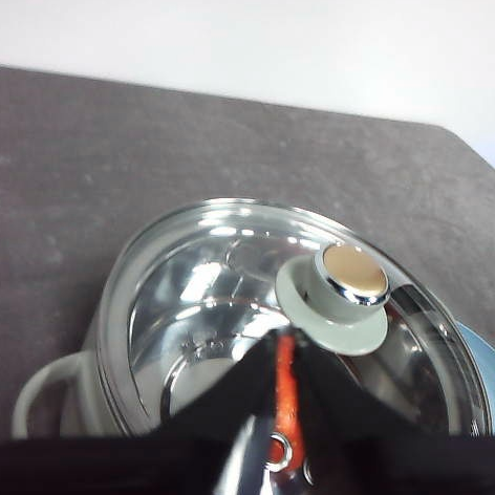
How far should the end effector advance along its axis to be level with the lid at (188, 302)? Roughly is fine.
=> 7 inches
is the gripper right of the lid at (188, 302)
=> yep
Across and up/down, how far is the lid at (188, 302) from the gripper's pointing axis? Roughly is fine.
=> 3 inches left; 3 inches down
